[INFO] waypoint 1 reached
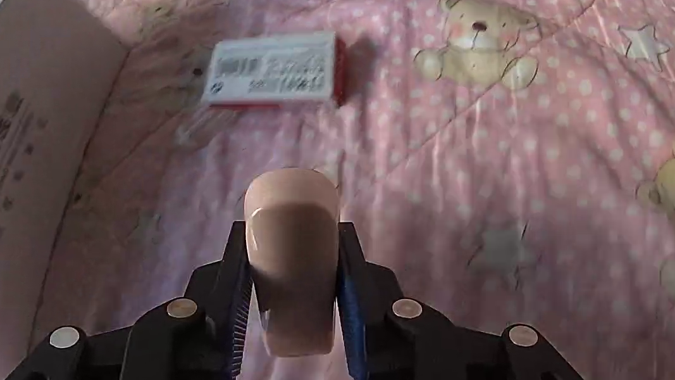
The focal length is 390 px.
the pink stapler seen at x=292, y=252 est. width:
0.02 m
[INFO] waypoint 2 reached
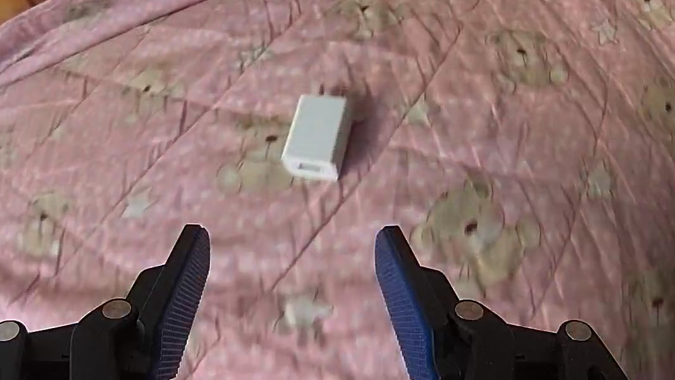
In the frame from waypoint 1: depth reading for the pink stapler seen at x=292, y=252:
0.10 m
